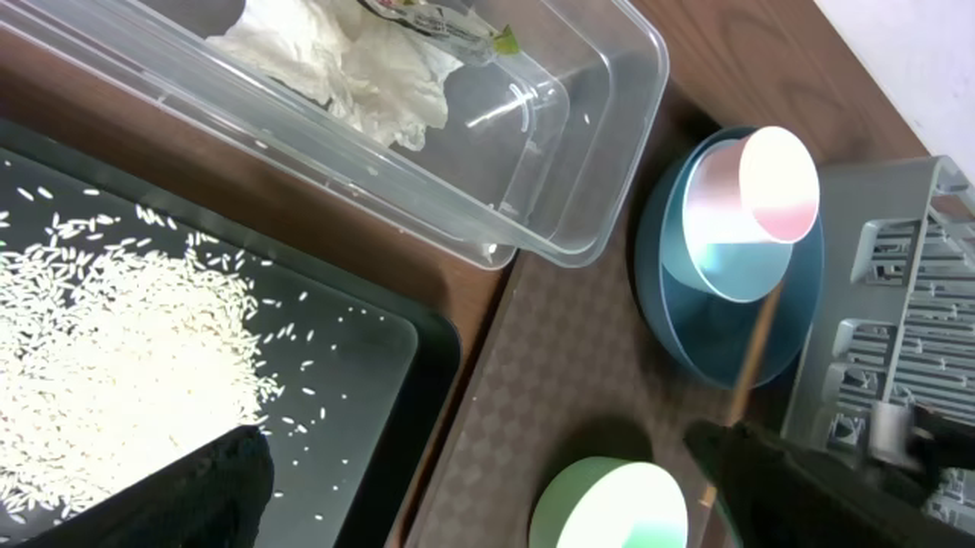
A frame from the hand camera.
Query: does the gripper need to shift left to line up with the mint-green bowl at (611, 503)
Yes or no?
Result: no
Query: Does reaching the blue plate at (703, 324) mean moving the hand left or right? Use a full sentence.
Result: In this image, the blue plate at (703, 324) sits on the gripper's right.
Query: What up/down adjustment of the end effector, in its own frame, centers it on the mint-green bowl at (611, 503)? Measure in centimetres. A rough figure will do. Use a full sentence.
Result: The TCP, moving up or down in gripper coordinates to center on the mint-green bowl at (611, 503), needs to go 25 centimetres down.
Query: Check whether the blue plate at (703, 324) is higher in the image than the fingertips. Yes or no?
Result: Yes.
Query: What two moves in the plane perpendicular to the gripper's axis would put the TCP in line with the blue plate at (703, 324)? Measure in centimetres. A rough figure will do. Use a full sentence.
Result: To line the gripper up with the blue plate at (703, 324) in its own frame, it should move 18 centimetres right and 14 centimetres down.
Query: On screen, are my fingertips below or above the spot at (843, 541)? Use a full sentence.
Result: The fingertips appear above the spot at (843, 541) in the photo.
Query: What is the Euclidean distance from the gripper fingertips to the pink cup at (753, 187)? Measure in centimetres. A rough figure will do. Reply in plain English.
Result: Straight-line range from the fingertips to the pink cup at (753, 187): 30 centimetres.
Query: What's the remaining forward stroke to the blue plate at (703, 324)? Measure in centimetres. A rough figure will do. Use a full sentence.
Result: The forward offset of the blue plate at (703, 324) from the gripper's fingertips along the gripper's pointing direction is 28 centimetres.
